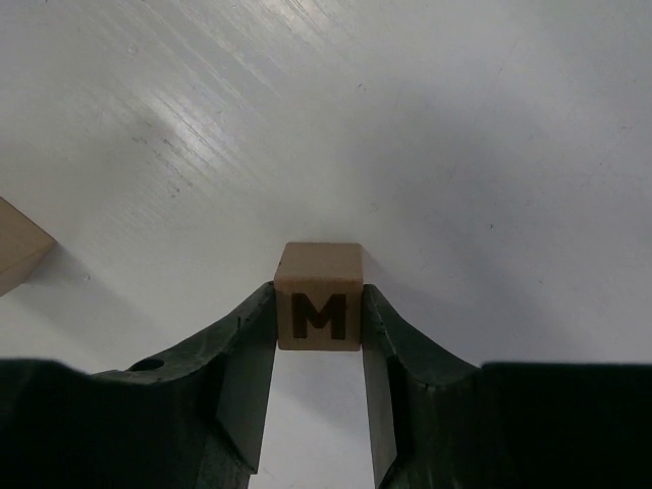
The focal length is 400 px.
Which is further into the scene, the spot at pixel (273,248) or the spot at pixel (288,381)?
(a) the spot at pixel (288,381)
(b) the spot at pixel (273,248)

a

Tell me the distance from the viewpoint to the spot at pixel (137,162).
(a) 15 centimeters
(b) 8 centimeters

a

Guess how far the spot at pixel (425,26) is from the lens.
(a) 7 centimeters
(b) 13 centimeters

b

